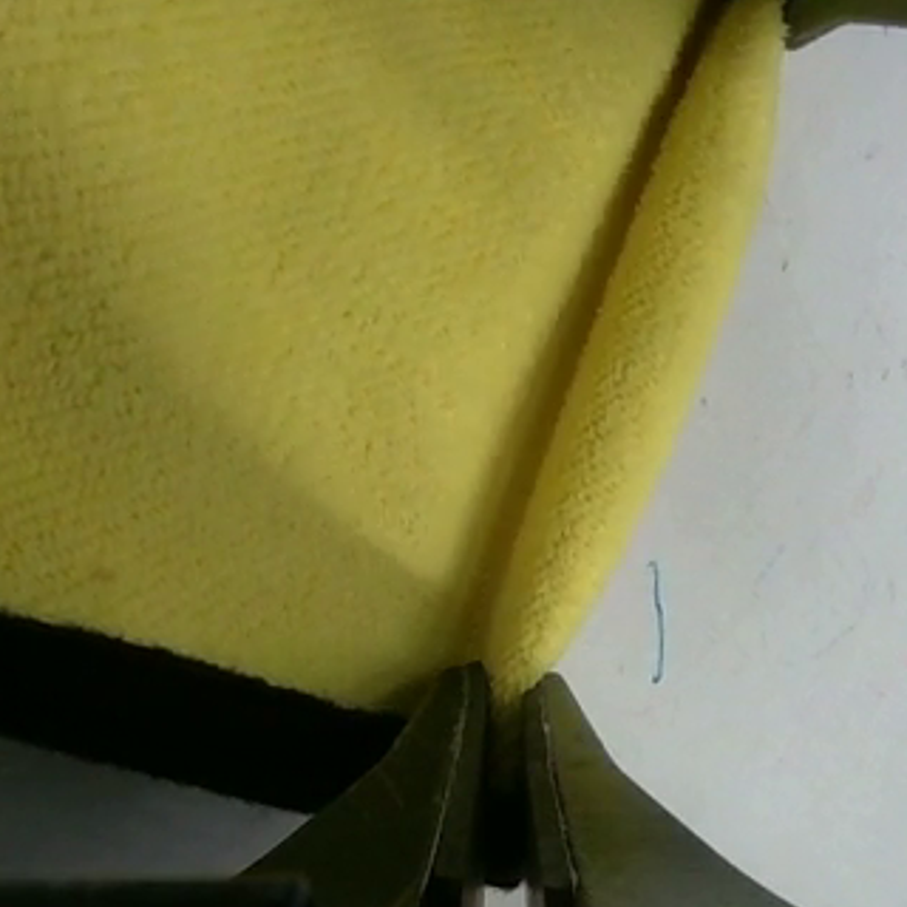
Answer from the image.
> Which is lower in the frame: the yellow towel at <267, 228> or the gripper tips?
the gripper tips
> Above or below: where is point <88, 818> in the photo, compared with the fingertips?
below
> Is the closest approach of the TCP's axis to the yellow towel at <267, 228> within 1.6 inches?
no
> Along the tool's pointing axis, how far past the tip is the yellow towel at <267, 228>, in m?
0.029
